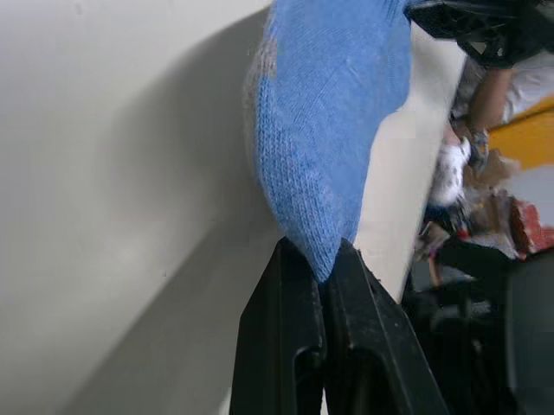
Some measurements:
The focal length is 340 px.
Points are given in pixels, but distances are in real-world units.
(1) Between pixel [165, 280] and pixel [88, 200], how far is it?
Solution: 2.8 centimetres
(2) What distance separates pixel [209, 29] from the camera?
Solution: 13.2 centimetres
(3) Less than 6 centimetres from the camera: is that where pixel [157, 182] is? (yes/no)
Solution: No
